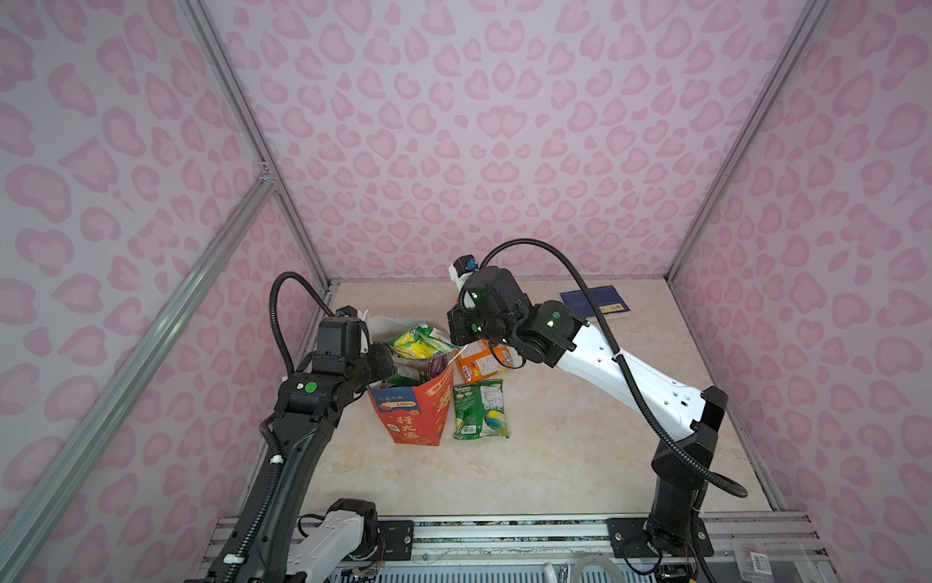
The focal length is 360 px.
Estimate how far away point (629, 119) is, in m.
0.886
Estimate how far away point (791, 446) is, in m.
0.818
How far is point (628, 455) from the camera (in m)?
0.865
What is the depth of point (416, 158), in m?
0.947
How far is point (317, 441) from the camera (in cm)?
45.9
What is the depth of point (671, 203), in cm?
105.5
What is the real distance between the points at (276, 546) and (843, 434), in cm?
99.0
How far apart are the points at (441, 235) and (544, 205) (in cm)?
32.5
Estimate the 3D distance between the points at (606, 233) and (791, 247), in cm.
45.5
